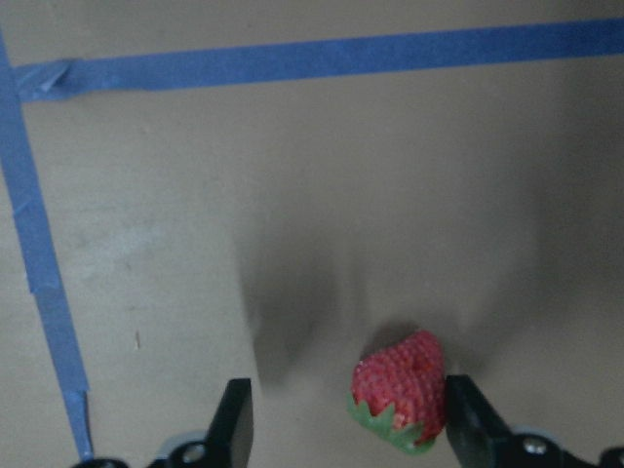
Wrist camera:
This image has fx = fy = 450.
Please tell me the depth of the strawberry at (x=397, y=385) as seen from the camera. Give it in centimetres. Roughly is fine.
14 centimeters
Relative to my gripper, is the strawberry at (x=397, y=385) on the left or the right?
right
